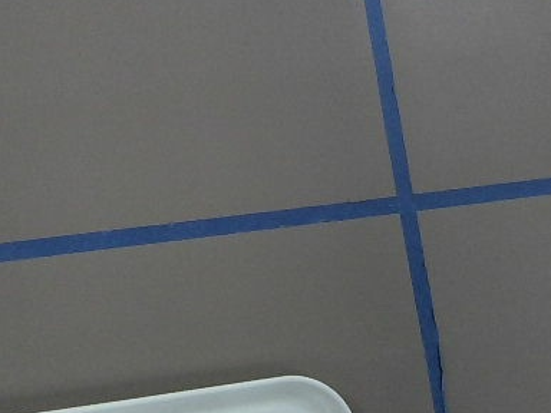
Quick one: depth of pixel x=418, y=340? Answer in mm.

364

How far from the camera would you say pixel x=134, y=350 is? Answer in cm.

34.9

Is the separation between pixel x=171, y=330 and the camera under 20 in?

Yes

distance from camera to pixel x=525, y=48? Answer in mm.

404

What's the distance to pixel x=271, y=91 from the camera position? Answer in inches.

15.1

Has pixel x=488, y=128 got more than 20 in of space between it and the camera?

No

